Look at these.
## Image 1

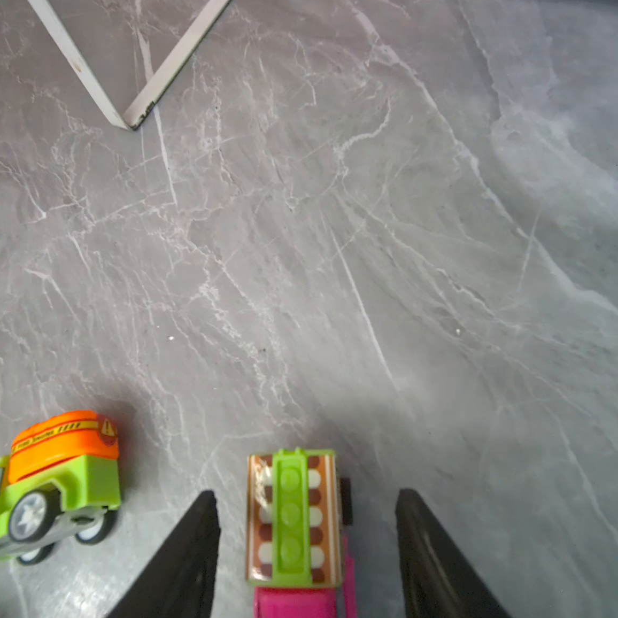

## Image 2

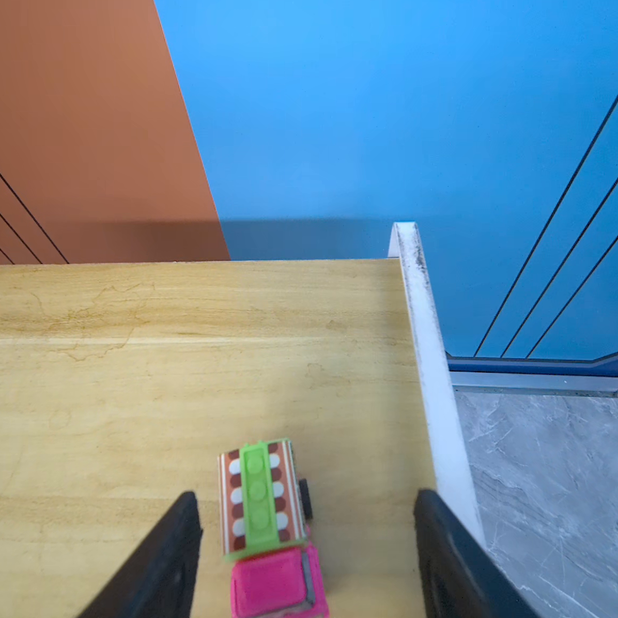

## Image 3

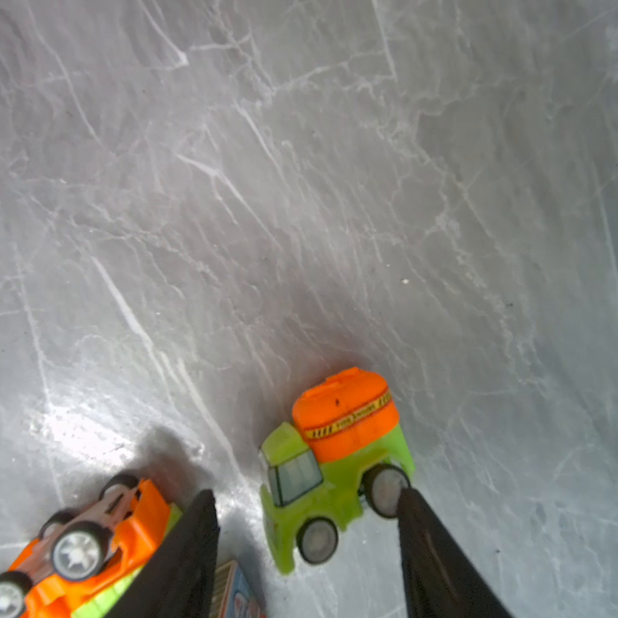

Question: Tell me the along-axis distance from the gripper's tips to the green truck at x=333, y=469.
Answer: 0.3 inches

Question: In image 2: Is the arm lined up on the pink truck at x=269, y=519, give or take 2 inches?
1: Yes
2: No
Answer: 1

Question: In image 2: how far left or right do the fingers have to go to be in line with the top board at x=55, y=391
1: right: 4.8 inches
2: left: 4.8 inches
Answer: 2

